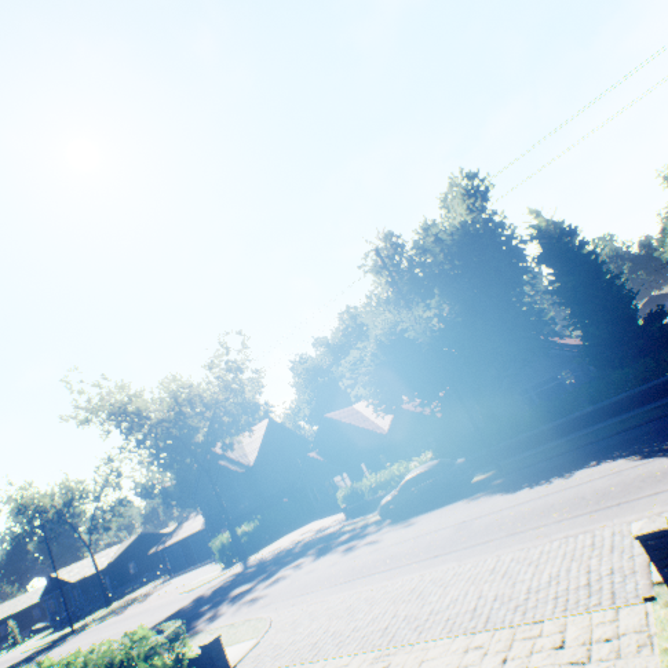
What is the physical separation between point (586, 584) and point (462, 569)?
366 cm

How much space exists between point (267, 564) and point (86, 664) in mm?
14678

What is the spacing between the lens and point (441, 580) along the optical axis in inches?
411

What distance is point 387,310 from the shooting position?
27982 millimetres

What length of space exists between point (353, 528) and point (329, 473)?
1531 centimetres

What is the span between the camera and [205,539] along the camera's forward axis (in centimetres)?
4854

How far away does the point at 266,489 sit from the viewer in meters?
44.4

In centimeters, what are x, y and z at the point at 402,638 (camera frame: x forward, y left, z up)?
(854, -134, -605)

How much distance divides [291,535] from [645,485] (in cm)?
2892

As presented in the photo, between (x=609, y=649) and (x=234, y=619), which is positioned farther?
(x=234, y=619)

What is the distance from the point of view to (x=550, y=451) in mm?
19173

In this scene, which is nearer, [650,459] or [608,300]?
[650,459]

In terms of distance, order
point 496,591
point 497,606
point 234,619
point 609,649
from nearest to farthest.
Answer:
point 609,649 < point 497,606 < point 496,591 < point 234,619

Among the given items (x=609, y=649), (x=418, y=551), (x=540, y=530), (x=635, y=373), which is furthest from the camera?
(x=635, y=373)

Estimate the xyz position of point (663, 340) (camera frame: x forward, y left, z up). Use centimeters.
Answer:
(2144, -1529, -41)

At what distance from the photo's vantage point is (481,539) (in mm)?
12231

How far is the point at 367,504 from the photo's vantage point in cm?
2648

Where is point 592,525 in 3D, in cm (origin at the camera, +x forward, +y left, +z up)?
(975, -562, -421)

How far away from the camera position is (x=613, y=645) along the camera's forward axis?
5.77 m

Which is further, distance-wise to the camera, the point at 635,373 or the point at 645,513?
the point at 635,373

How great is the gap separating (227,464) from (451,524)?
33.4 metres

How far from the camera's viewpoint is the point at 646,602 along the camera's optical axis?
6346 millimetres

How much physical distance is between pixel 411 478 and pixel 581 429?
26.7 feet
